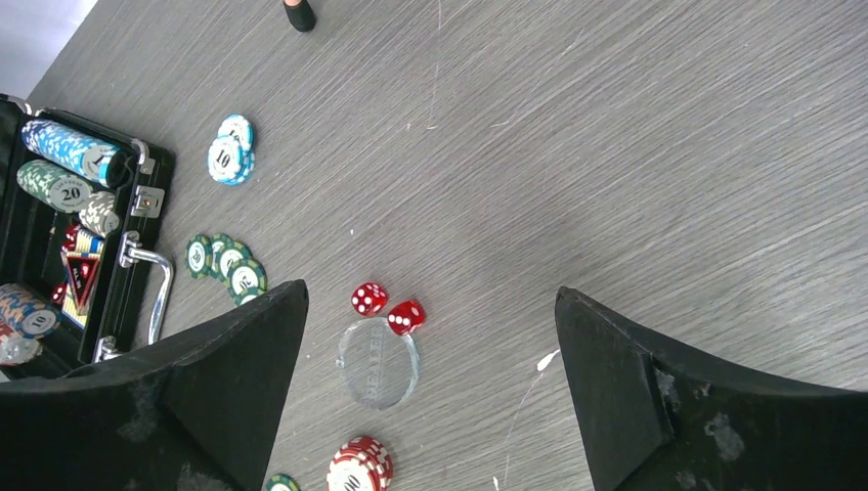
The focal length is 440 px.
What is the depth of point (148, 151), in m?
0.395
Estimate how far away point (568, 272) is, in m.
0.259
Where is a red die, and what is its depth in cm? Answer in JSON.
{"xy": [369, 296], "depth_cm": 30.3}
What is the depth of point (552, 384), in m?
0.261
